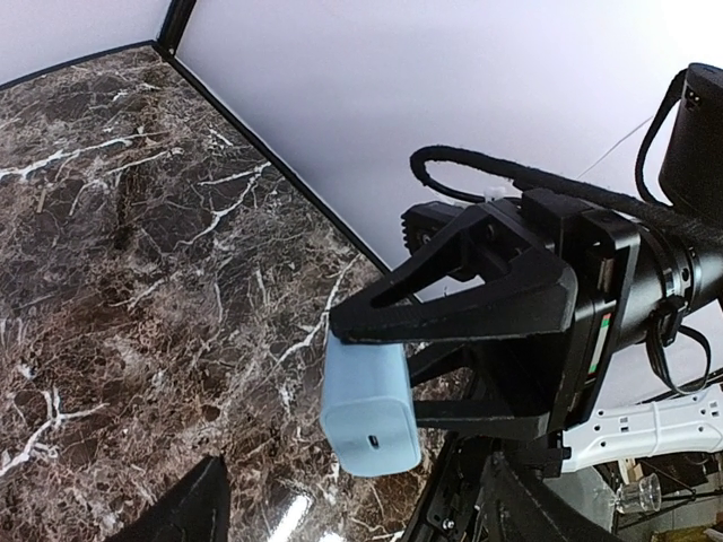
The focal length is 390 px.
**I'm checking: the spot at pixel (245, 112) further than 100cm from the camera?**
No

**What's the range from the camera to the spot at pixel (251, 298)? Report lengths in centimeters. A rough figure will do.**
39cm

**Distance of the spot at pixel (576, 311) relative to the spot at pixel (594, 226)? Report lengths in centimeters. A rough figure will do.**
3cm

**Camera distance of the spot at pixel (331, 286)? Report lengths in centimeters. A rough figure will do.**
46cm

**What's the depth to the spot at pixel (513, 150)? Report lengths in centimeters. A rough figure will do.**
43cm

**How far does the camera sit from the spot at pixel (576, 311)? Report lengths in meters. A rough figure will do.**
0.11m

